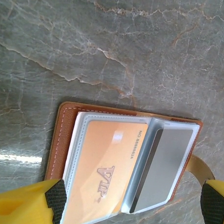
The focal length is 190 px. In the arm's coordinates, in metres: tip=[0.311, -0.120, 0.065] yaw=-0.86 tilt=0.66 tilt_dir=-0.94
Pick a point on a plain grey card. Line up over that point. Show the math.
Plain grey card: at (164, 168)
Where the gripper would land: (91, 145)
Error right in the image ≈ 0.070 m
Error up in the image ≈ -0.060 m
Image right, in the arm's axes = (cos(yaw), sin(yaw)) = (cos(-0.86), sin(-0.86)) = (0.652, -0.758)
Image up, in the arm's axes = (-sin(yaw), cos(yaw)) = (0.758, 0.652)
Move = error right × image right + error up × image up = 0.070 × (0.652, -0.758) + (-0.060) × (0.758, 0.652) = (0.000, -0.092) m
Target = tip + move = (0.311, -0.120) + (0.000, -0.092) = (0.311, -0.212) m
Length of the move = √(0.000² + (-0.092)²) = 0.092 m
Lined up before the move (within 0.02 m)? 0.092 ≥ 0.02, so no
